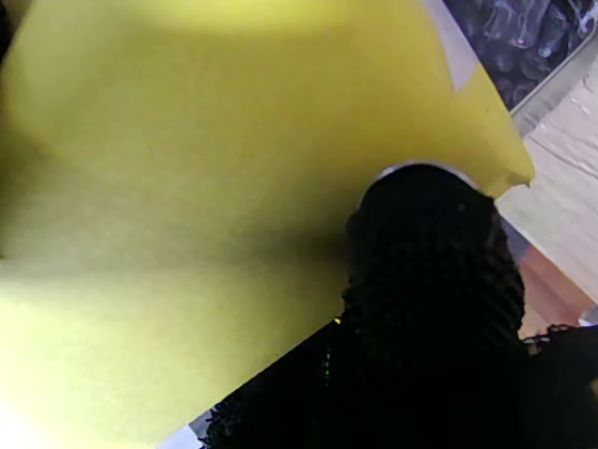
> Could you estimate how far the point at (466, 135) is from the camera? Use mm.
93 mm
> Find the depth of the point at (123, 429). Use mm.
124 mm
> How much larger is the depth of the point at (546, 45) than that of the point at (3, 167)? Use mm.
82 mm
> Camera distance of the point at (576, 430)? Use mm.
56 mm
